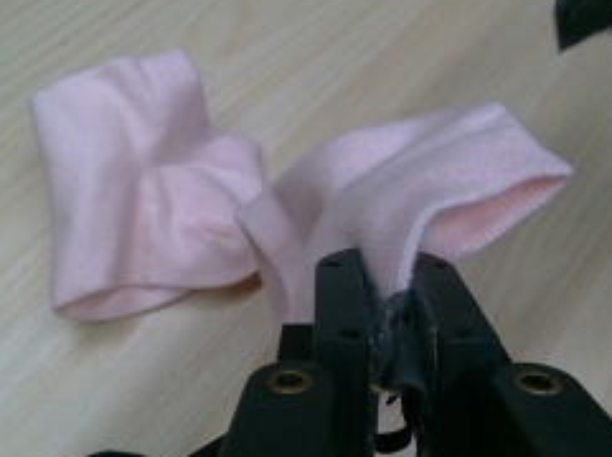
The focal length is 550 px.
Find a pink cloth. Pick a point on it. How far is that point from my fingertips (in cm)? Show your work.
Where the fingertips would meet: at (379, 305), depth ≈ 11.4 cm
Pink cloth: at (156, 176), depth ≈ 20.7 cm
Ahead = object depth - fingertip depth = 20.7 - 11.4 = 9.3 cm
Right of the fingertips ≈ -7.6 cm
Down from the fingertips ≈ -4.2 cm
Total distance = √(ahead² + right² + down²) = √(9.3² + (-7.6)² + (-4.2)²) = 12.7 cm
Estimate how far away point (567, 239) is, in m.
0.253
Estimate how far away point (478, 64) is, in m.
0.294
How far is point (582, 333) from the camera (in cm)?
23.3
